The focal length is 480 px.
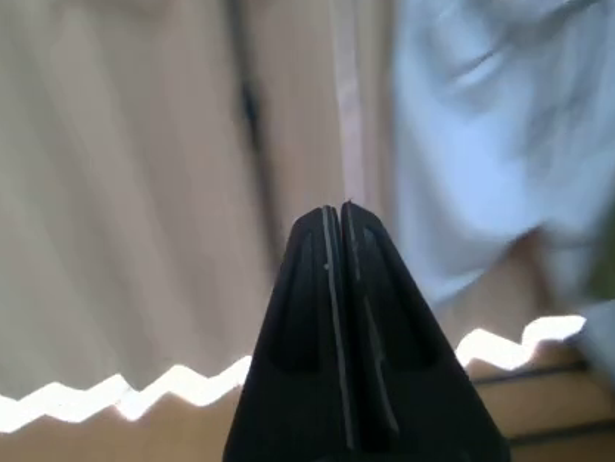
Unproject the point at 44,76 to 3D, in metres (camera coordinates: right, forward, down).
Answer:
(-0.454, 0.830, -0.268)

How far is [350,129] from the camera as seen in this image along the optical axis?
2.970 feet

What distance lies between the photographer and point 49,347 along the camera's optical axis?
1198mm

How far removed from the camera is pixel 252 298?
1.149 meters

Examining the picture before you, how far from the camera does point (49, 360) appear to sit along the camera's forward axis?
1.227m

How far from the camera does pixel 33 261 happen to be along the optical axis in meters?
1.041

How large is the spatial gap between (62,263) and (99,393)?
0.461 metres

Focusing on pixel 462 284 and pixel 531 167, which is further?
pixel 462 284

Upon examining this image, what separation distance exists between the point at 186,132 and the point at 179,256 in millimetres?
291

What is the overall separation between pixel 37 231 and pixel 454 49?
87.4 cm

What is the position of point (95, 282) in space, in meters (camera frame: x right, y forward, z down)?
(-0.484, 1.088, 0.117)

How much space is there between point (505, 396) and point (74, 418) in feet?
3.735

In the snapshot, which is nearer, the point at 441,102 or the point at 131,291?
the point at 441,102

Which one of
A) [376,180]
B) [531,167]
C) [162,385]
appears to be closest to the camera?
[531,167]

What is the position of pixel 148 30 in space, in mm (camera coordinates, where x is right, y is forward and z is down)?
(-266, 808, -335)

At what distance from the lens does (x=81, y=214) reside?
3.230 feet

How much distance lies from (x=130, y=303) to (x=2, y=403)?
1.885 feet

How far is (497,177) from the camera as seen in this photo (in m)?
0.809

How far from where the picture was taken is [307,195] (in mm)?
1004

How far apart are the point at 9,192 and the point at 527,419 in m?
1.230

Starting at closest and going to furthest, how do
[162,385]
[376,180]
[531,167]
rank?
[531,167], [376,180], [162,385]

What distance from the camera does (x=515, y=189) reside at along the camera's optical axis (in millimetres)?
789

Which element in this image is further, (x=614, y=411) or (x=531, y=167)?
(x=614, y=411)
